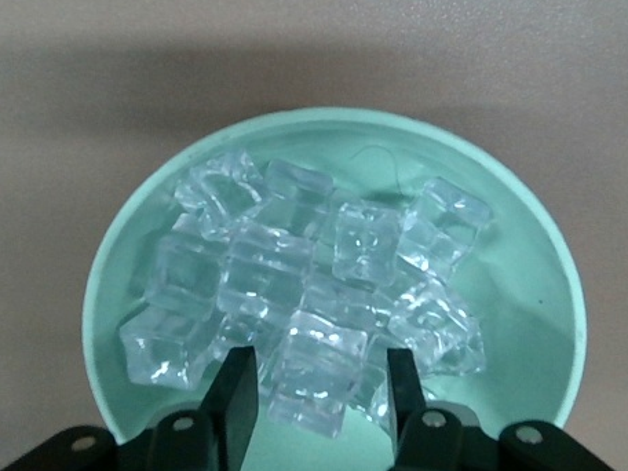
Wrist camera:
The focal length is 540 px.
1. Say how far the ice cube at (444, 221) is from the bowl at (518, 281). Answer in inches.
1.2
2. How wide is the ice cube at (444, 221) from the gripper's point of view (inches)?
0.9
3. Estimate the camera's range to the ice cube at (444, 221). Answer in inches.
6.7
